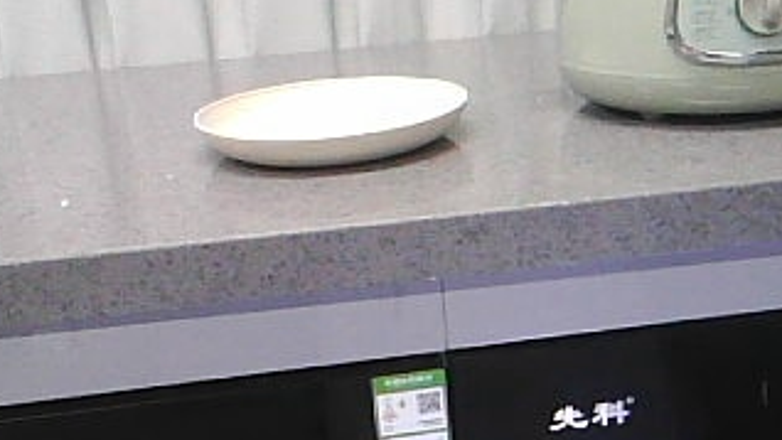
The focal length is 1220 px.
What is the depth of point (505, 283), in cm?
71.2
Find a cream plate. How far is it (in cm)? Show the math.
Pixel: (254, 116)
Endpoints: (200, 130), (458, 114)
Size in the image = √((458 − 200)² + (130 − 114)²) = 258 px
Real size ≈ 18.7 cm
Distance = focal length × real size ÷ size in the image = 1220 × 18.7 ÷ 258 = 88.4 cm
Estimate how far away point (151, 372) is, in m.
0.703
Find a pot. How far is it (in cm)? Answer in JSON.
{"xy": [738, 18], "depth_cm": 78.1}
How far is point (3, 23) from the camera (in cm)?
123.5
